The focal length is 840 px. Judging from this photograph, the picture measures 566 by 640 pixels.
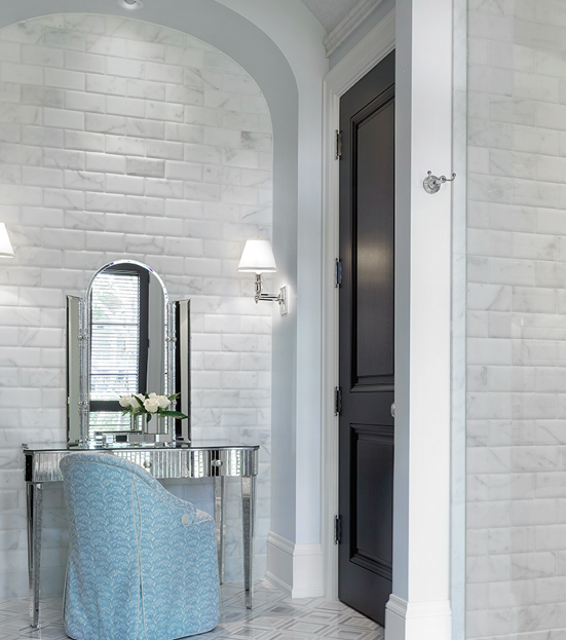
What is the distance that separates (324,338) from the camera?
4148 mm

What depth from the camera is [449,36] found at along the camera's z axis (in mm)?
3096

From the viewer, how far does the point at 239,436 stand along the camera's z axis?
449 cm

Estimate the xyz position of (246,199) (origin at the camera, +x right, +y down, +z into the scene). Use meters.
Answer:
(-0.20, -0.65, 4.56)

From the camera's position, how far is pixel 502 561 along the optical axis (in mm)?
2778

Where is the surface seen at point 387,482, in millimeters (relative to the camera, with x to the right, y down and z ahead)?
(441, 683, 3521)

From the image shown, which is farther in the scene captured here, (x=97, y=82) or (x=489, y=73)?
(x=97, y=82)

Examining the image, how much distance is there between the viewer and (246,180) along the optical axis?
4564mm

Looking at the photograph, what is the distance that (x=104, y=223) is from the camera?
4324 mm

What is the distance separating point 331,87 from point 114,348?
1697mm

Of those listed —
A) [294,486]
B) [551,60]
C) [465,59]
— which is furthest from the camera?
[294,486]

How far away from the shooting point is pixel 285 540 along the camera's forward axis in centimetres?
422

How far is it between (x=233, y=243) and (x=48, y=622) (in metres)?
2.04

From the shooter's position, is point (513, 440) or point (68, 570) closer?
point (513, 440)

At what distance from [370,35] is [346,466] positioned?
6.47 ft

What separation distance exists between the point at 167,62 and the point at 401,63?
175 cm

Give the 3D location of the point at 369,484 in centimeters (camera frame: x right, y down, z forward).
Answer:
(38, 73, 371)

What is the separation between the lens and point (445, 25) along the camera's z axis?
309 centimetres

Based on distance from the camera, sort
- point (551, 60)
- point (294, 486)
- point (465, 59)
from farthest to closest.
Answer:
1. point (294, 486)
2. point (465, 59)
3. point (551, 60)

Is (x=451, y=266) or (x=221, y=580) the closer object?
(x=451, y=266)

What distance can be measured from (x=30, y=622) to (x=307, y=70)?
2875mm

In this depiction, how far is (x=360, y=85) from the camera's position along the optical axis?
3.89m

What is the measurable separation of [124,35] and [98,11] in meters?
0.17
